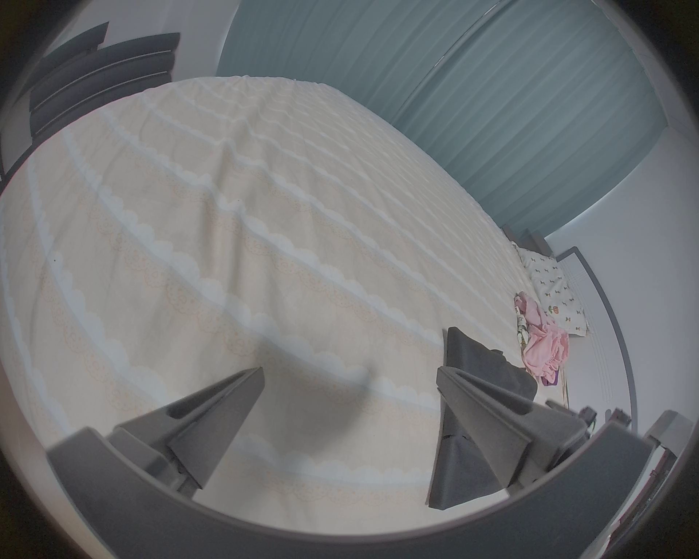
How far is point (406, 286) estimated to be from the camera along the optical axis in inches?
9.19

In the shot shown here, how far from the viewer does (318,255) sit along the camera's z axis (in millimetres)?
185

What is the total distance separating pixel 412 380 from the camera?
172 millimetres

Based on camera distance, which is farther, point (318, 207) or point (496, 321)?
point (496, 321)

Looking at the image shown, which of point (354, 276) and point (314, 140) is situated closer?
point (354, 276)

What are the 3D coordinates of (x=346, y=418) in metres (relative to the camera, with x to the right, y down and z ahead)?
(-0.002, 0.106, 0.125)

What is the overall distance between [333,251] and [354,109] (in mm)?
855

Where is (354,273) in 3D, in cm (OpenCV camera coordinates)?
(0.6, -0.6, 19.8)

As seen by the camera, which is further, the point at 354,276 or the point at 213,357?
the point at 354,276

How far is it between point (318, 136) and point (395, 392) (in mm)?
443

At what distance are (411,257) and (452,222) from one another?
0.309 m

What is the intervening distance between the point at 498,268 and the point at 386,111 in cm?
123.8

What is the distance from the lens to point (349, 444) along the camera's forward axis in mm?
115

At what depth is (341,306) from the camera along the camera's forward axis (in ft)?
0.564

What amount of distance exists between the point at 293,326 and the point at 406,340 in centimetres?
12.1

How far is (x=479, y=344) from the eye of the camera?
21.1cm

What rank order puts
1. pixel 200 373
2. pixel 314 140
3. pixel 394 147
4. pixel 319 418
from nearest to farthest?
pixel 200 373 → pixel 319 418 → pixel 314 140 → pixel 394 147

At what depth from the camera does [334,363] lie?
0.143m

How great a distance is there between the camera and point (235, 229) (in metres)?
0.147

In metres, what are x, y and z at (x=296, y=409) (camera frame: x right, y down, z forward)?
(-0.036, 0.090, 0.112)

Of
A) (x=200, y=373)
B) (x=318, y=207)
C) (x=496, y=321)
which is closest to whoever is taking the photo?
(x=200, y=373)

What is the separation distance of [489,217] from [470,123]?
2.177ft

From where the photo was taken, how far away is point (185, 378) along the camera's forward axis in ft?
0.278
